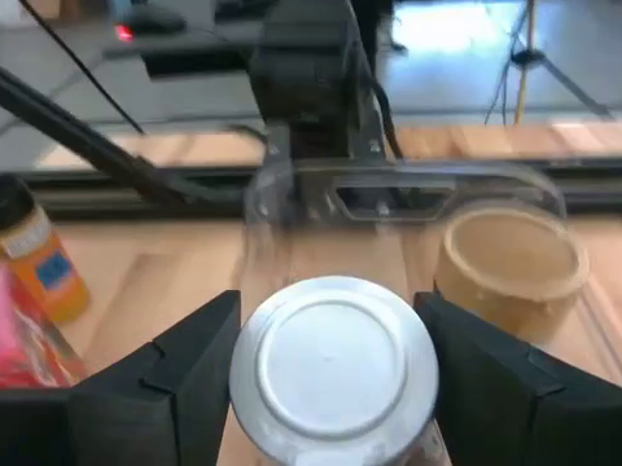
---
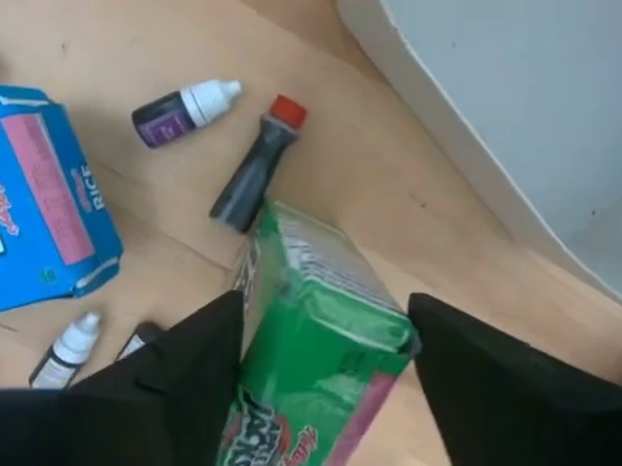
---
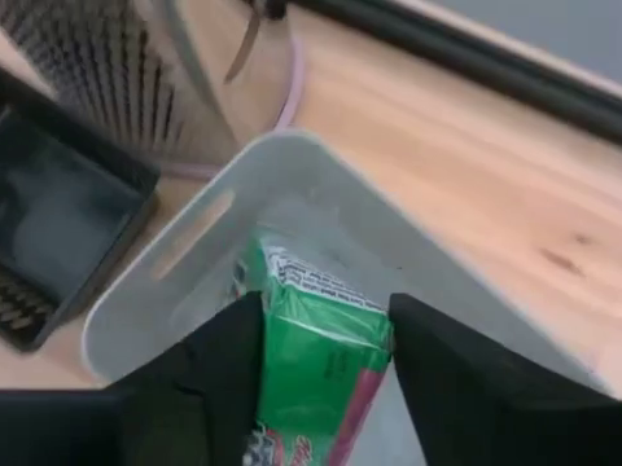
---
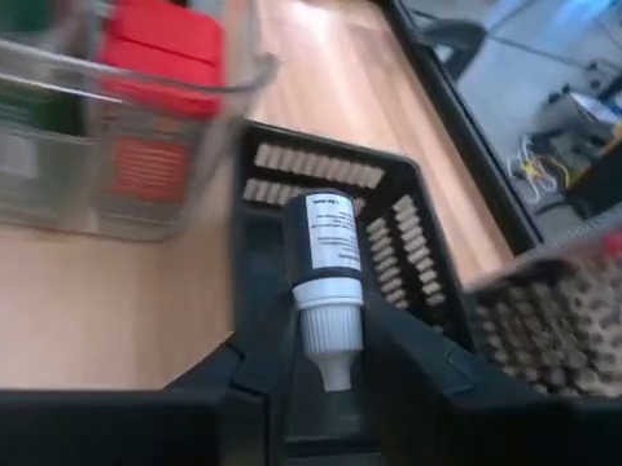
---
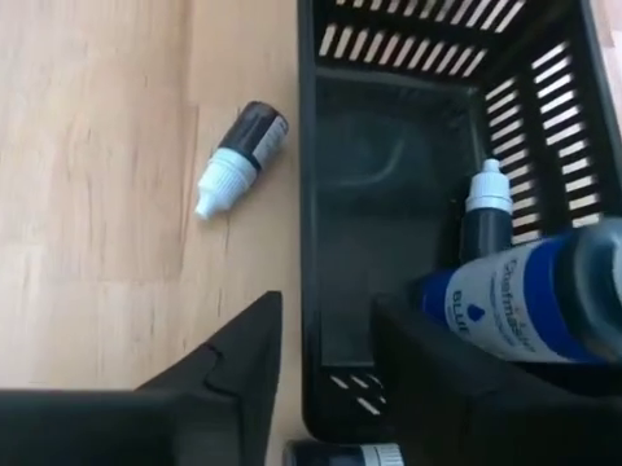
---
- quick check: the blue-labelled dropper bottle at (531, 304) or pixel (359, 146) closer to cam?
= blue-labelled dropper bottle at (531, 304)
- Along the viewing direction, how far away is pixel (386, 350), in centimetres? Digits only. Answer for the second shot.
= 9.5
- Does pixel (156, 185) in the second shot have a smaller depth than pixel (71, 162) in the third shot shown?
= Yep.
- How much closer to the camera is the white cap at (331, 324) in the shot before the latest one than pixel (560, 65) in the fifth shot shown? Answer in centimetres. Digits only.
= 7.8
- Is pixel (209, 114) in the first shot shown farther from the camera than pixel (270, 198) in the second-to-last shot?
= Yep.
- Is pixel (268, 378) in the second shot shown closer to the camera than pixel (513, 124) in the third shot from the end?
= Yep.
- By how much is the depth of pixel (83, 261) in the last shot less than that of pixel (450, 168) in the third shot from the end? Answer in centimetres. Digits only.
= 12.4
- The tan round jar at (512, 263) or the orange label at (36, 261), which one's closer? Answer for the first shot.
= tan round jar
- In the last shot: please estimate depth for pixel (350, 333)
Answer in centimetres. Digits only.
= 16.1
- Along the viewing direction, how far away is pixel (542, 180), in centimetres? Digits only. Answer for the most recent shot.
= 17.3
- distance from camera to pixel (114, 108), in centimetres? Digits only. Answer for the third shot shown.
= 21.6
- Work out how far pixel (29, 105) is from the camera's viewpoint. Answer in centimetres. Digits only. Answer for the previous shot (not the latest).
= 13.6
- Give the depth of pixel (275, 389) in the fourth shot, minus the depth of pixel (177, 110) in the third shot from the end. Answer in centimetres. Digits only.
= -13.1
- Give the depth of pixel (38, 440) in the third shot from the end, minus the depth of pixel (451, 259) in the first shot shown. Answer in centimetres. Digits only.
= -14.8
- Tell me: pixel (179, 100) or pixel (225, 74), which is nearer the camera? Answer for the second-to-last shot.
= pixel (179, 100)
